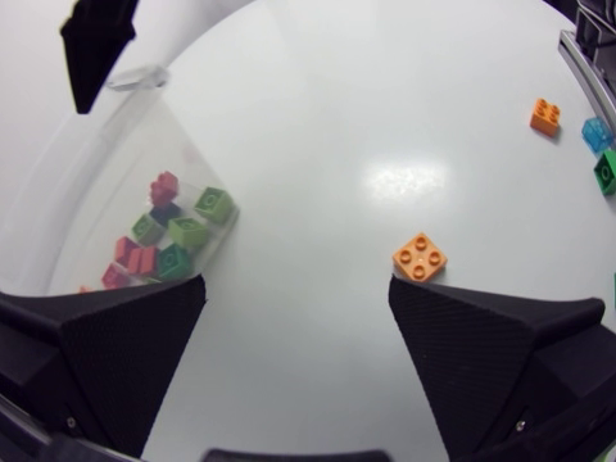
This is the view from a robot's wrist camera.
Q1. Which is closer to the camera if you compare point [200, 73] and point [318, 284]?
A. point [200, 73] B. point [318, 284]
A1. B

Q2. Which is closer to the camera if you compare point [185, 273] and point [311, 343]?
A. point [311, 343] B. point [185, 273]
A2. A

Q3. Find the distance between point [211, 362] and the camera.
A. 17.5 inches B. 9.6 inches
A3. B

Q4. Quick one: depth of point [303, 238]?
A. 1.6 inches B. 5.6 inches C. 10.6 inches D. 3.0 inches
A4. C

